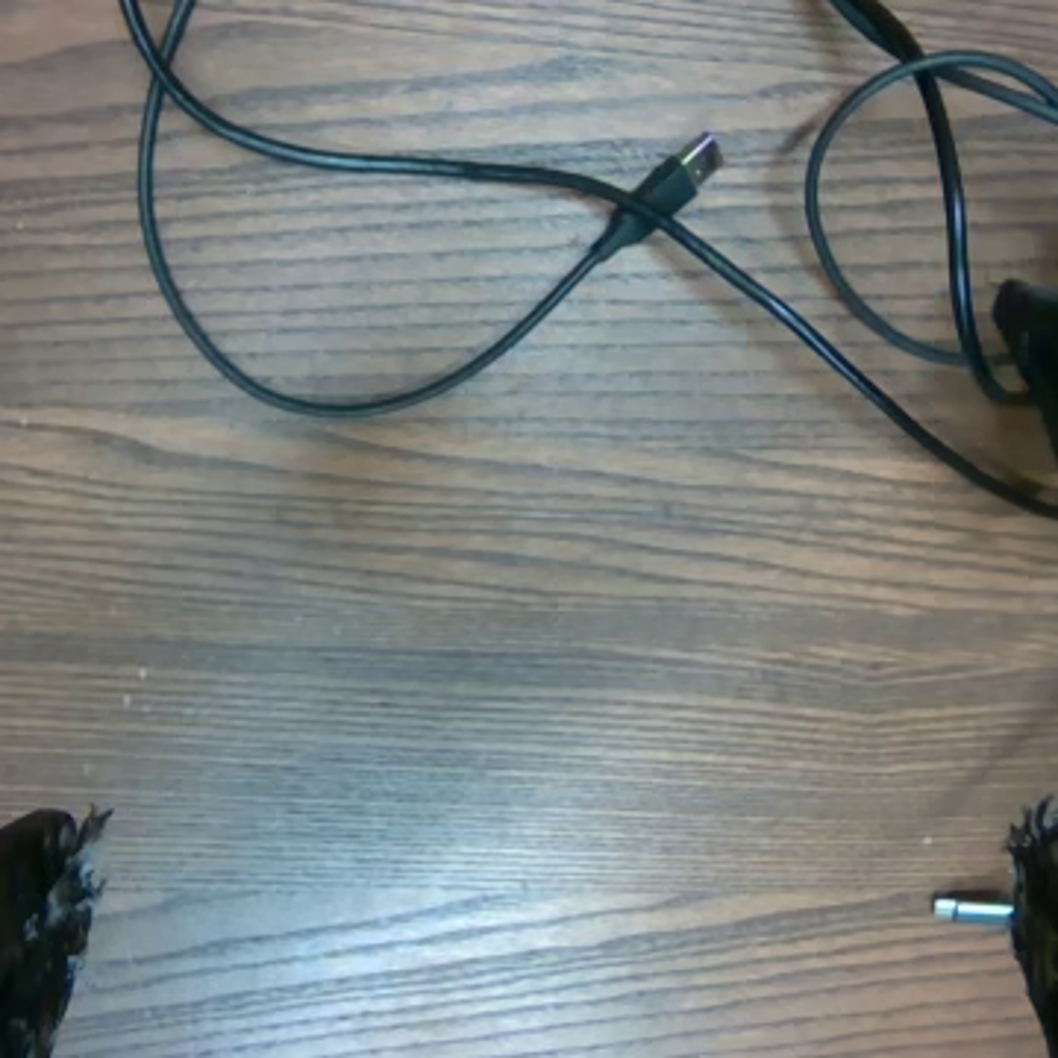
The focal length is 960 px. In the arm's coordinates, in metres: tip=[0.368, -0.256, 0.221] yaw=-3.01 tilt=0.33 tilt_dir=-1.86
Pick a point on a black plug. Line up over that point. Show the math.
Black plug: at (665, 192)
Spot straight below the gripper: (462, 525)
Gap right in the image ≈ 0.065 m
Gap up in the image ≈ 0.107 m
Image right, in the arm's axes = (cos(yaw), sin(yaw)) = (cos(-3.01), sin(-3.01)) = (-0.991, -0.131)
Image up, in the arm's axes = (-sin(yaw), cos(yaw)) = (0.131, -0.991)
Move = gap right × image right + gap up × image up = 0.065 × (-0.991, -0.131) + 0.107 × (0.131, -0.991) = (-0.050, -0.115) m
Goal = tip + move = (0.368, -0.256) + (-0.050, -0.115) = (0.318, -0.371) m
Distance to move = √((-0.050)² + (-0.115)²) = 0.125 m
Lined up before moving (within 0.02 m)? 0.125 ≥ 0.02, so no
